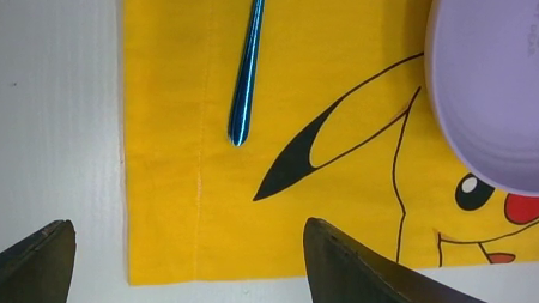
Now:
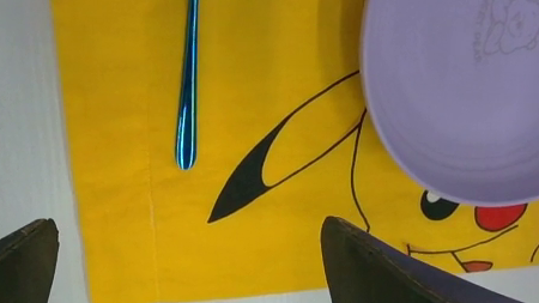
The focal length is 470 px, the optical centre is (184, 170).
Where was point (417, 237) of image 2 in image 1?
[448, 226]
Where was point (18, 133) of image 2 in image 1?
[74, 99]
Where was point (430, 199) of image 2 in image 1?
[465, 189]
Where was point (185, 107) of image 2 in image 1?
[242, 83]
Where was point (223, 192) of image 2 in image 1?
[270, 170]
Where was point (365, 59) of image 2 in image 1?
[430, 44]
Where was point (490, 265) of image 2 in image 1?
[513, 257]
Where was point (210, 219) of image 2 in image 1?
[255, 197]
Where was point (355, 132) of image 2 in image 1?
[402, 117]
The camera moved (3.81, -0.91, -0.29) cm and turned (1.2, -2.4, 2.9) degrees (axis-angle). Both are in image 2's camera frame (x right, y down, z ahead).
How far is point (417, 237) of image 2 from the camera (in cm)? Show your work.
In image 1: (448, 226)
Lens distortion: small
Corrected for the turn = (448, 226) rotated by (-1.2, 2.4, -2.9) degrees = (478, 223)
Parallax in x = 478 - 417 = 61 px
Pixels from centre = 478 - 184 = 294 px
Depth = (focal length * move right - pixels from centre * move ahead) / parallax = (470 * 3.81 - 294 * (-0.29)) / 61 = (1790.7 - (-85.26)) / 61 = 1875.96 / 61 = 30.8 cm
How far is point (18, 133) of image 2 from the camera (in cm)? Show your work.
In image 1: (74, 99)
Lens distortion: small
Corrected for the turn = (74, 99) rotated by (-1.2, 2.4, -2.9) degrees = (92, 115)
Parallax in x = 92 - 18 = 74 px
Pixels from centre = 92 - 184 = -92 px
Depth = (focal length * move right - pixels from centre * move ahead) / parallax = (470 * 3.81 - (-92) * (-0.29)) / 74 = (1790.7 - 26.68) / 74 = 1764.02 / 74 = 23.8 cm
